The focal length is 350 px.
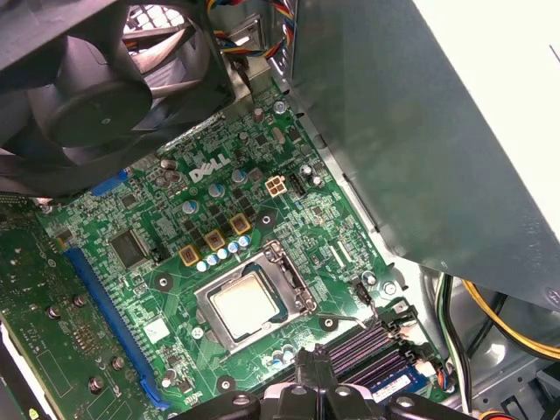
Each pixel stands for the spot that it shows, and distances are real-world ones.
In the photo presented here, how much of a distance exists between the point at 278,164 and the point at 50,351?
0.502 ft

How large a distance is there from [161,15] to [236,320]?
0.164 m

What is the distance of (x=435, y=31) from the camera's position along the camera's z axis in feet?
0.248

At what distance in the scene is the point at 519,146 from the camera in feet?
0.247

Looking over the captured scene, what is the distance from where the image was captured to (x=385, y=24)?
0.296 feet

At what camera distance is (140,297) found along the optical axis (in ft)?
0.711

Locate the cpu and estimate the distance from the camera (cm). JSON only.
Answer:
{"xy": [243, 303], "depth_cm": 21.1}

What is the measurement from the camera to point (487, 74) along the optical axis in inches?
2.97

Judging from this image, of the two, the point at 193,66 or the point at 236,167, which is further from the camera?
the point at 236,167

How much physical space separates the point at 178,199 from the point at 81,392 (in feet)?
0.370

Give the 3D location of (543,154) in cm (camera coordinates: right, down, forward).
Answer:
(5.8, -1.3, 7.5)

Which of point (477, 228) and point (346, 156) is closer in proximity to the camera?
point (477, 228)

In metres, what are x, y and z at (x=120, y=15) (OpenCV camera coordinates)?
(-0.043, -0.054, 0.092)

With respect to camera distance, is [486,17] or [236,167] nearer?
[486,17]

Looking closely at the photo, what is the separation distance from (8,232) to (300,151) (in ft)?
0.539

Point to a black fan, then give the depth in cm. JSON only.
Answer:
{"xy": [88, 97], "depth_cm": 10.5}

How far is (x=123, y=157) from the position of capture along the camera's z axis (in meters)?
0.164

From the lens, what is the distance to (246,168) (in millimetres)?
218

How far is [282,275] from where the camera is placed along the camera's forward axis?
0.213m
